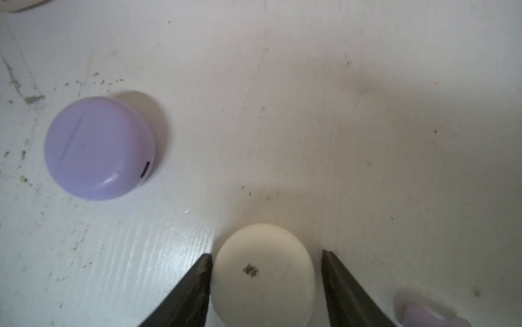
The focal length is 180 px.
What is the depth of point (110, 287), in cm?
9.9
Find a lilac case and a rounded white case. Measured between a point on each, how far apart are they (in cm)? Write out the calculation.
Lilac case: at (99, 147), depth ≈ 8.6 cm
Rounded white case: at (263, 277), depth ≈ 7.9 cm
Difference across the image ≈ 9.4 cm
Depth difference = 8.6 - 7.9 = 0.7 cm
Distance = sqrt(difference across the image^2 + depth difference^2) = sqrt(9.4^2 + 0.7^2) = 9.4 cm
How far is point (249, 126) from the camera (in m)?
0.104
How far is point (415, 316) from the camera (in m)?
0.089
